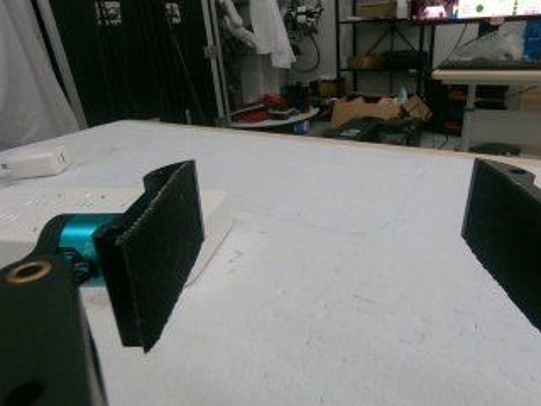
The true width of the white charger is 0.03 m.
